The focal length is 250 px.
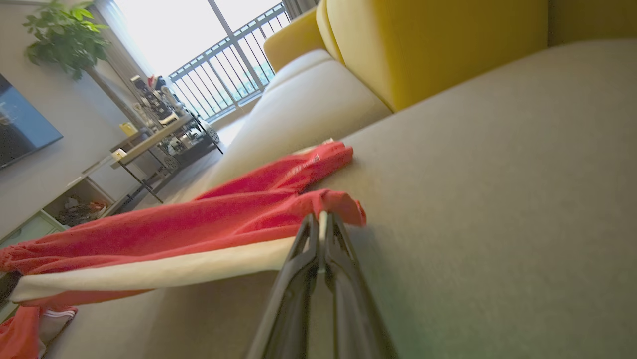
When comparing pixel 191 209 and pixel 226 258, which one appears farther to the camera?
pixel 191 209

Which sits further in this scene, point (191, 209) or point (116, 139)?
point (116, 139)

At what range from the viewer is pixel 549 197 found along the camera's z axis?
0.528 ft

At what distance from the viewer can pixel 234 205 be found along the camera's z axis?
0.25m

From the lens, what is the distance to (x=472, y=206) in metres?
0.18

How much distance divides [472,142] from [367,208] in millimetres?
124

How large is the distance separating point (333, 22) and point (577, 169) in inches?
44.84

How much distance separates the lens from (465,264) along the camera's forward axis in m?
0.15

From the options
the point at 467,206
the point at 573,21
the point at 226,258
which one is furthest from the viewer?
the point at 573,21

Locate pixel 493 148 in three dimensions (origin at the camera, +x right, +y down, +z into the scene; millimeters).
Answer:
(159, -27, 222)

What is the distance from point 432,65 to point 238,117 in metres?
3.24

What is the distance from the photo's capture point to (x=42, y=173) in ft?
6.19

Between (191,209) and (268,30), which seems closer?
(191,209)

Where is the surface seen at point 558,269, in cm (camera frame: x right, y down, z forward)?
(13.0, 5.0, 12.9)

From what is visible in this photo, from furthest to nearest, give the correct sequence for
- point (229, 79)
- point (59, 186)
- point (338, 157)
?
point (229, 79) → point (59, 186) → point (338, 157)

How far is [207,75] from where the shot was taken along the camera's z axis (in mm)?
3164

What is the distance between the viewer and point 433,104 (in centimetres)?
35.3

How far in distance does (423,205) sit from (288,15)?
3.17 m

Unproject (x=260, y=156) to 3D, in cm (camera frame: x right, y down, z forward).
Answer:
(-15.3, -5.6, 64.7)

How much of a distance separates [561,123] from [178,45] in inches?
146.96

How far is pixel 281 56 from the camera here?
2.34 meters

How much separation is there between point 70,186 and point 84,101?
1.13 metres

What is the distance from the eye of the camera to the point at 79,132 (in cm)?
229.0
